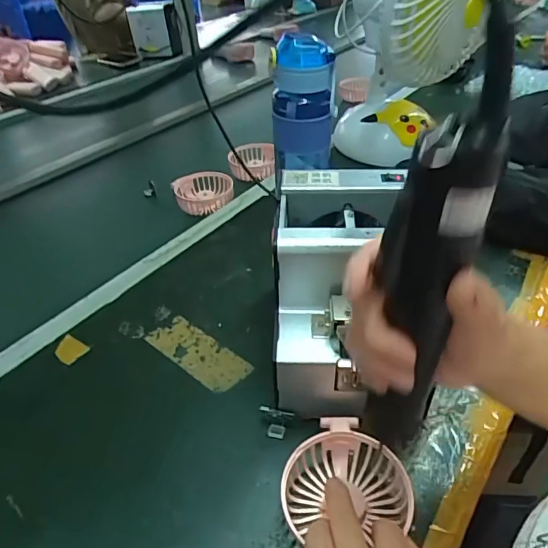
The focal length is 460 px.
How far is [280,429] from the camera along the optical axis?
1.266 feet

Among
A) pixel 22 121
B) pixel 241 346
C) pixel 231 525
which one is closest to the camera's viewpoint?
pixel 231 525

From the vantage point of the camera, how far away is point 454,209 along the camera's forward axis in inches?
7.40

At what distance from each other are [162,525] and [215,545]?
4.2 centimetres

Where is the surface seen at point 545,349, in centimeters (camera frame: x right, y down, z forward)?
(16.2, 4.5, 27.2)

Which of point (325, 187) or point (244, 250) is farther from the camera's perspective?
point (244, 250)

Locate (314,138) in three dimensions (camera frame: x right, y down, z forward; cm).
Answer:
(4.8, -16.3, 55.0)

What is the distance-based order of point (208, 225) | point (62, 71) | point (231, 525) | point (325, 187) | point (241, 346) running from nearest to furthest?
1. point (231, 525)
2. point (325, 187)
3. point (241, 346)
4. point (208, 225)
5. point (62, 71)

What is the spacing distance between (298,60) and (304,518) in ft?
1.450

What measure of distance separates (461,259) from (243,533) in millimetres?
247

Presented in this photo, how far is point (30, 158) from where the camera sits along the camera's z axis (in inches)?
45.19

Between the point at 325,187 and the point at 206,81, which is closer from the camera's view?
the point at 325,187

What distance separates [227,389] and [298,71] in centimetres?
34.5

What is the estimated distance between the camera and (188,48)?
1.301 m

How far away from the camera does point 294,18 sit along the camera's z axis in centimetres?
172.5

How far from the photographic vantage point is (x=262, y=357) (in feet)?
1.463

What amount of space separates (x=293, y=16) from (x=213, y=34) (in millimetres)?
319

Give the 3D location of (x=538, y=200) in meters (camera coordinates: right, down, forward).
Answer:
(0.304, -0.084, 0.524)

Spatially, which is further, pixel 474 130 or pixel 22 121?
pixel 22 121

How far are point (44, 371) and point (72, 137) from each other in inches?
34.80

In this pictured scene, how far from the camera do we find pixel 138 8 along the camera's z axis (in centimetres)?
128.9

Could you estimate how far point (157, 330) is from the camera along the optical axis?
0.476m

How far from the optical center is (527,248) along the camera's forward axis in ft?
1.780
